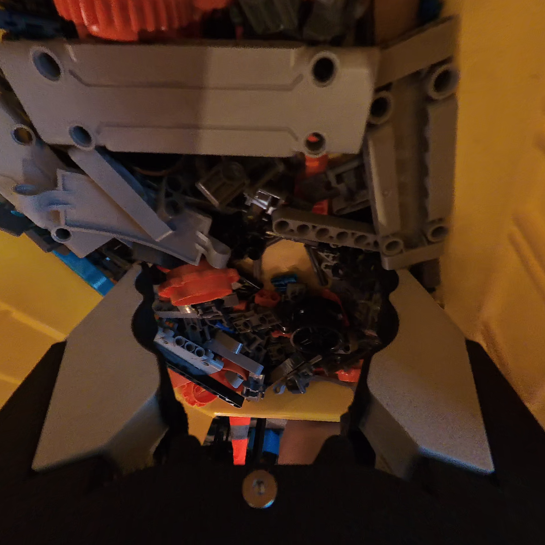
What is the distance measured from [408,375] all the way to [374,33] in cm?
8.5

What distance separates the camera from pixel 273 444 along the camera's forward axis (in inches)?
151.04

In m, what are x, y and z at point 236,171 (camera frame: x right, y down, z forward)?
(-0.012, -0.032, 0.096)

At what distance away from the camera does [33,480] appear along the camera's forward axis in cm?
5.3

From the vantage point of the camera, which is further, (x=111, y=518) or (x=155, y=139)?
(x=155, y=139)

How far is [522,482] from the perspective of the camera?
2.09 inches

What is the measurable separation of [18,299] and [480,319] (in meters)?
0.196

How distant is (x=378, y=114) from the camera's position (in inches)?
3.21

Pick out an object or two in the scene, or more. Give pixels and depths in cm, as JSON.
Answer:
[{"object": "large grey panel", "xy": [191, 99], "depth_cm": 7.4}, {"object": "yellow bin", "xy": [526, 197], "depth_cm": 5.9}, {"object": "orange gear", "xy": [122, 9], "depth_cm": 6.1}]

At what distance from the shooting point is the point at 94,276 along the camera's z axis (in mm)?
144

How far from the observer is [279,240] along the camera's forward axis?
5.76 inches

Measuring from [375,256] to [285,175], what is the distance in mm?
58

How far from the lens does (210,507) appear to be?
4.6 centimetres

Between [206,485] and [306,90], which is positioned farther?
[306,90]

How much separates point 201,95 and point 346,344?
5.72 inches

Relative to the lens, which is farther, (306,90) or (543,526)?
(306,90)

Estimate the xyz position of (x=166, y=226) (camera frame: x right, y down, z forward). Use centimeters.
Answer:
(-3.8, -1.6, 10.6)

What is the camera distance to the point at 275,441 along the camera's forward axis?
12.802ft
